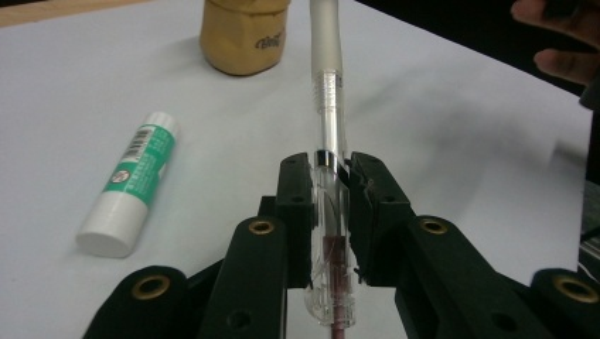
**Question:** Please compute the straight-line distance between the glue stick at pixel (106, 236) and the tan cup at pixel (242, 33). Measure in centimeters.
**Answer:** 19.5

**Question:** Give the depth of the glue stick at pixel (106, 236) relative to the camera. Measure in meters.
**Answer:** 0.146

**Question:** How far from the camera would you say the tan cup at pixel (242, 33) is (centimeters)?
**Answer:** 26.3

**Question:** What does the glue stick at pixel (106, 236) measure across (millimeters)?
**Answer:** 24

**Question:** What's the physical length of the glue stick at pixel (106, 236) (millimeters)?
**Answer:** 94

